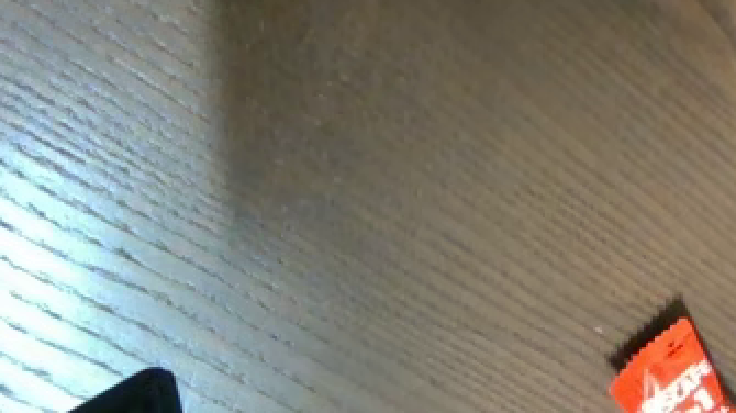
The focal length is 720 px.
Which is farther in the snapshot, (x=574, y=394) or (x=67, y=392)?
(x=574, y=394)

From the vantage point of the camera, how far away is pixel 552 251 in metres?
0.207

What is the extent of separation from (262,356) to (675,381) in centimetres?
13.1

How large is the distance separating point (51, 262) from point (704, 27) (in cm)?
18.7

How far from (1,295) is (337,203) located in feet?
0.265

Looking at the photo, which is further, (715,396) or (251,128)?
(715,396)

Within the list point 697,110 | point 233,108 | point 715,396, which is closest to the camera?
point 233,108

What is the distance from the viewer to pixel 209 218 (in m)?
0.188

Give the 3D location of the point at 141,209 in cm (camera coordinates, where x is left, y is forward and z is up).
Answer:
(5.4, 18.4, 0.0)

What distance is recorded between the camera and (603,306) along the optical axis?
8.45 inches

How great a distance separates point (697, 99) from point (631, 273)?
57mm

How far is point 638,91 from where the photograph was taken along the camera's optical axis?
0.656ft

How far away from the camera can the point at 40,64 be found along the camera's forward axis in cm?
17.3

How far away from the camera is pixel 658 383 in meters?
0.224

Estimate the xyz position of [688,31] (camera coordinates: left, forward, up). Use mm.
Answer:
(-95, 198, 52)

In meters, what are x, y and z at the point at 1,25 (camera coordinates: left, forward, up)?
(0.080, 0.169, 0.041)

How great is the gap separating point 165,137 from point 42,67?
0.099 feet

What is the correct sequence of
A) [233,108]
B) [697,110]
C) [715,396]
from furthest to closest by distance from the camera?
[715,396] → [697,110] → [233,108]

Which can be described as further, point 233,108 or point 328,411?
point 328,411

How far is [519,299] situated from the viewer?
20.9cm

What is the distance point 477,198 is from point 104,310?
0.325 ft

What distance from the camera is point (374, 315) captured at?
20.2 cm

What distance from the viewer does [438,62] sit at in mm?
188
